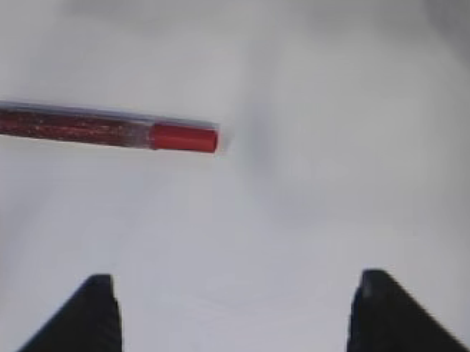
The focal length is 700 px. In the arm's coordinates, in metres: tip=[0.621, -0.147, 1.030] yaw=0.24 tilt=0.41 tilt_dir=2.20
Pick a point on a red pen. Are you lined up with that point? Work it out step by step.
Red pen: at (95, 128)
Going straight down, the gripper lands at: (298, 175)
Offset right in the picture ≈ -0.103 m
Offset up in the picture ≈ 0.024 m
Picture right, in the arm's axes = (cos(yaw), sin(yaw)) = (cos(0.24), sin(0.24)) = (0.971, 0.238)
Picture up, in the arm's axes = (-sin(yaw), cos(yaw)) = (-0.238, 0.971)
Move = offset right × picture right + offset up × picture up = -0.103 × (0.971, 0.238) + 0.024 × (-0.238, 0.971) = (-0.106, -0.001) m
New position = tip + move = (0.621, -0.147) + (-0.106, -0.001) = (0.515, -0.148) m
Length of the move = √((-0.106)² + (-0.001)²) = 0.106 m
Lined up (within 0.02 m)? 0.106 ≥ 0.02, so no
